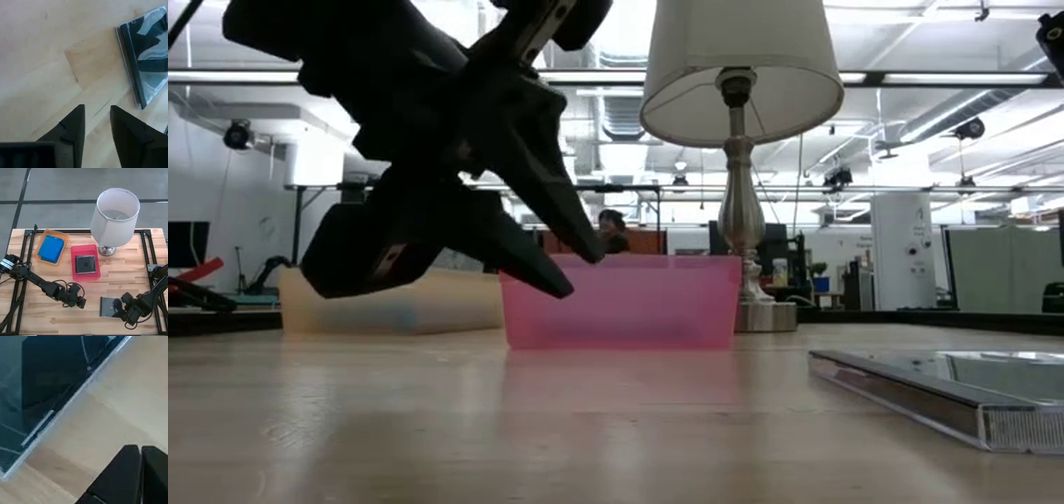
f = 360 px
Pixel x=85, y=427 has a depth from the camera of 6 inches.
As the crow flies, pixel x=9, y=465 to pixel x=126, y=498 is 4 inches.
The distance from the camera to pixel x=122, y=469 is 3 inches.
